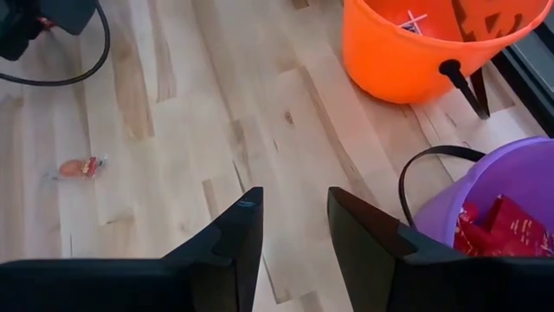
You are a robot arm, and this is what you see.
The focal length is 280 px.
How big is the sideways gap from the hand to the purple bucket at (x=507, y=187), and which way in inches? Round it.
=> 8 inches to the right
How far forward until the jaws are level with the purple bucket at (x=507, y=187) in inches? Round it.
=> around 6 inches
